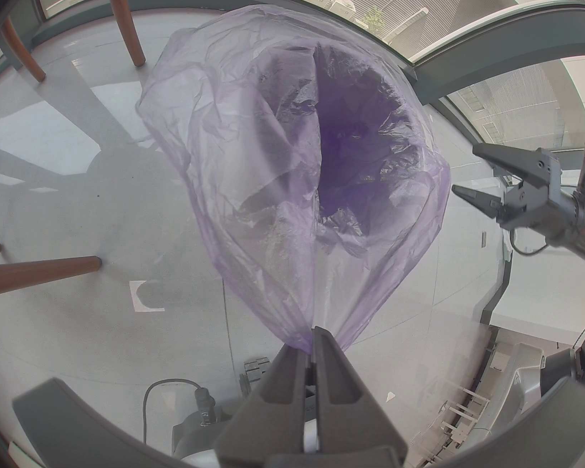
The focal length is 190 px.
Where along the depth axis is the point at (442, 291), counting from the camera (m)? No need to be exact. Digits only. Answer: 0.67
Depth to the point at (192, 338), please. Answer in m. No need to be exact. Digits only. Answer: 0.32
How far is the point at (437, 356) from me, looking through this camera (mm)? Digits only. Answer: 736
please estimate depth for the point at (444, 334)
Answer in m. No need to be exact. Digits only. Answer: 0.74
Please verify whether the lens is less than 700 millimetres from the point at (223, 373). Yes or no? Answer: Yes.
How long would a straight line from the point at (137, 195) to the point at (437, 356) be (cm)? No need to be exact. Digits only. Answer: 140
